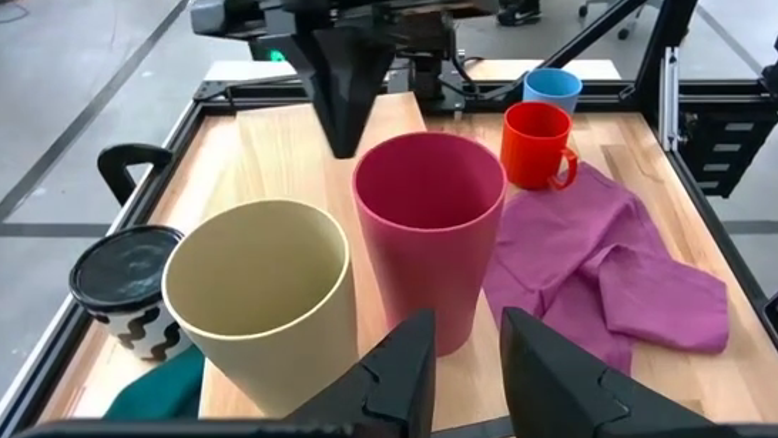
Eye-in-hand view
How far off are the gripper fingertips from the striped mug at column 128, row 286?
I estimate 15.9 in.

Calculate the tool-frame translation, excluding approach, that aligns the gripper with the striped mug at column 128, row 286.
Go 11.0 in to the left and 4.4 in down.

